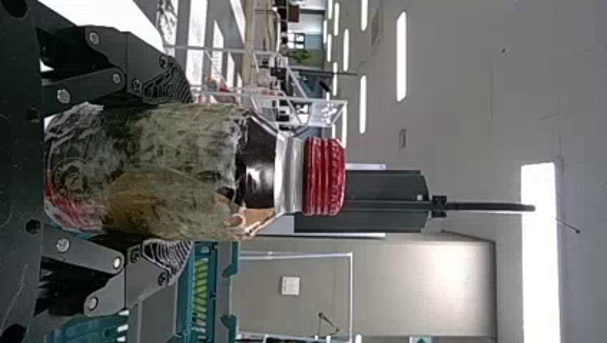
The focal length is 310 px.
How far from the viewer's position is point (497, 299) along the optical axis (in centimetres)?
227.7

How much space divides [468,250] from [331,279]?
3.485 ft

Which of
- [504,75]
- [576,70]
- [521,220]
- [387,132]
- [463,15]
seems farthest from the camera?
[387,132]

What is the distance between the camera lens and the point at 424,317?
2.27 meters

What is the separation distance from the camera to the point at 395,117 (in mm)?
4510

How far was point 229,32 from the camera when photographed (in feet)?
17.16

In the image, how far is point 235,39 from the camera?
5.76m

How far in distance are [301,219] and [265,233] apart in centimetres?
75.1

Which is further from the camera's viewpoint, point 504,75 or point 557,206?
point 504,75

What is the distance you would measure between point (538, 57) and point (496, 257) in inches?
57.54

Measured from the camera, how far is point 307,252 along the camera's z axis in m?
2.29

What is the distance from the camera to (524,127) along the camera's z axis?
216.3 centimetres

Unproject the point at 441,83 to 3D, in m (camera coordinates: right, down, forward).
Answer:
(1.491, -0.939, 3.336)

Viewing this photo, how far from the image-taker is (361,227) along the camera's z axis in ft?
5.52

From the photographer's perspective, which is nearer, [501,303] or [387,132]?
[501,303]

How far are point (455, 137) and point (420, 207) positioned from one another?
1.74m

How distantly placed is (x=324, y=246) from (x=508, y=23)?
2.26 metres

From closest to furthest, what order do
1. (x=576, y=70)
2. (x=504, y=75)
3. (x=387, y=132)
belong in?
(x=576, y=70) → (x=504, y=75) → (x=387, y=132)

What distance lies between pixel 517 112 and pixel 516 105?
58 millimetres

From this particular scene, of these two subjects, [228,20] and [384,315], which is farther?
[228,20]

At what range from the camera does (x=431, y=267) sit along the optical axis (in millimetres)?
2300

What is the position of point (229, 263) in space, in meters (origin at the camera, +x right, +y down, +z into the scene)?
(-0.144, 0.183, 0.605)

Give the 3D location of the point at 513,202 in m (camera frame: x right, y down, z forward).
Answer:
(1.507, 0.230, 2.210)
